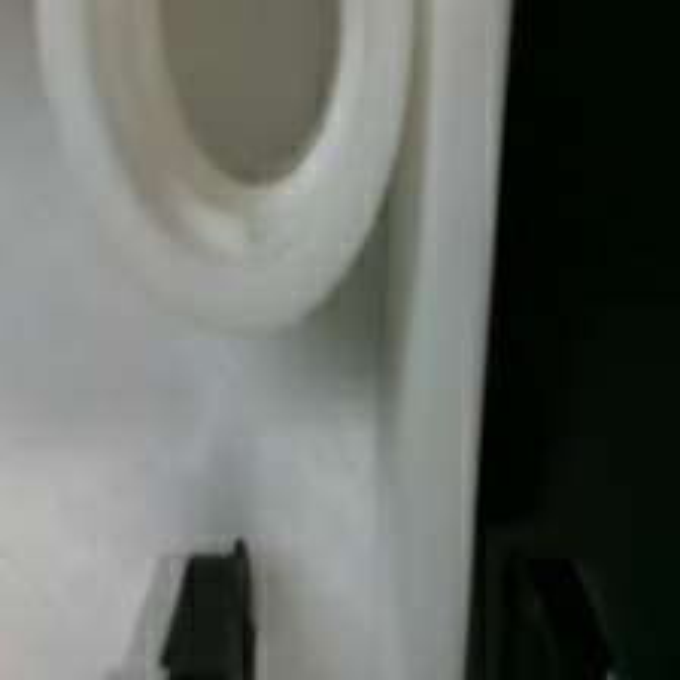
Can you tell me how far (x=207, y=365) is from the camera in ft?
0.252

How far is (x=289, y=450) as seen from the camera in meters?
0.081

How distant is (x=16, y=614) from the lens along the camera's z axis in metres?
0.083

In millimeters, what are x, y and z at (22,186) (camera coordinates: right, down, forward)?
(-47, -12, 70)

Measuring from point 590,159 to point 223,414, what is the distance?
61 mm

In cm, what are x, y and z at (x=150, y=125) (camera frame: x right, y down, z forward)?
(-2.6, -1.6, 6.4)

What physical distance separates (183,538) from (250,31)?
4.8 centimetres

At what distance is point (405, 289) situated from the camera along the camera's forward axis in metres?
0.075

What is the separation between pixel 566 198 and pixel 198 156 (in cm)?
5.5

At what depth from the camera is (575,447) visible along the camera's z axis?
81 mm

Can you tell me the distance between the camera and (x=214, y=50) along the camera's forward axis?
0.069m

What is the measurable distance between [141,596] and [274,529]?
2.4cm

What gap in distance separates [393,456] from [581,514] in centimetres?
3.3

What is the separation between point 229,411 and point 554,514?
0.056m

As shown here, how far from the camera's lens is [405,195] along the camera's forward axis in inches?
2.86

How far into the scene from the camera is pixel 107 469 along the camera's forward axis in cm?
7.9

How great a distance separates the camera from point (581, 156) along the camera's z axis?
0.072 metres

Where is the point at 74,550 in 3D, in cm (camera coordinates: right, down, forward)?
(-4.6, 2.1, 8.1)
